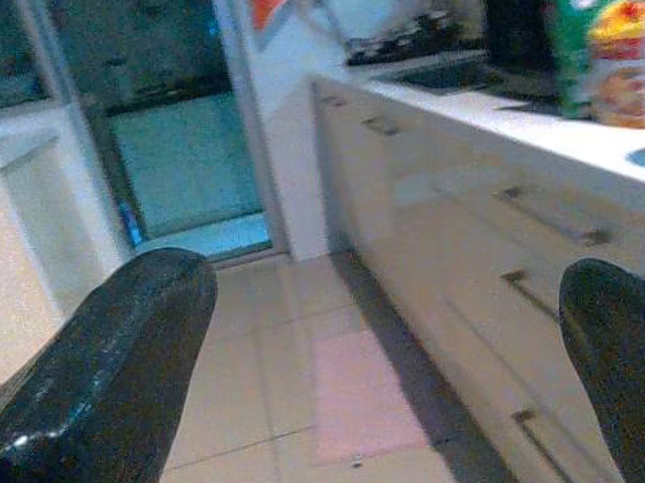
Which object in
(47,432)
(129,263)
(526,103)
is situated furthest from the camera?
(526,103)

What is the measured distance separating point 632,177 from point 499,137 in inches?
9.37

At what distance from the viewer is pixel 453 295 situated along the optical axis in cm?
103.4

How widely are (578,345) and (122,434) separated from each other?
76 mm

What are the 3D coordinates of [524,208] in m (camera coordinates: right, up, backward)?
(0.253, 0.041, -0.674)

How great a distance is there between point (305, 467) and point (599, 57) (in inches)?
37.27

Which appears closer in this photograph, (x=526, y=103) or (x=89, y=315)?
(x=89, y=315)

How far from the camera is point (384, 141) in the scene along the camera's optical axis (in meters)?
1.18

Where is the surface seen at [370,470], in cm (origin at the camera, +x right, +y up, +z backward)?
(9.7, -46.3, -111.3)

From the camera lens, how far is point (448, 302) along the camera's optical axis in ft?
3.56

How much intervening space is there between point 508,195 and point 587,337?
655 millimetres

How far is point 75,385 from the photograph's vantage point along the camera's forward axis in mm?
64

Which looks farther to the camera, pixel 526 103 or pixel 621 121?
pixel 526 103

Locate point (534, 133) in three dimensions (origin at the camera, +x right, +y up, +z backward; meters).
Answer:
(0.256, 0.131, -0.651)

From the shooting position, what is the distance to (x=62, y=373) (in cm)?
6.5

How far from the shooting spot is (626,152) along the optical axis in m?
0.53

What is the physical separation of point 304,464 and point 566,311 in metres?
1.16

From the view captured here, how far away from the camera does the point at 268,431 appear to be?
1276 mm

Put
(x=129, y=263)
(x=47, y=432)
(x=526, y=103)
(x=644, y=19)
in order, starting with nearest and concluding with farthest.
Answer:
(x=47, y=432), (x=129, y=263), (x=644, y=19), (x=526, y=103)

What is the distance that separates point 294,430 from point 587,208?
0.92 metres

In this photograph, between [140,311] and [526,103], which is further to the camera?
[526,103]

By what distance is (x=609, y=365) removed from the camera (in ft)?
0.28

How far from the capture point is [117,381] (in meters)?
0.07
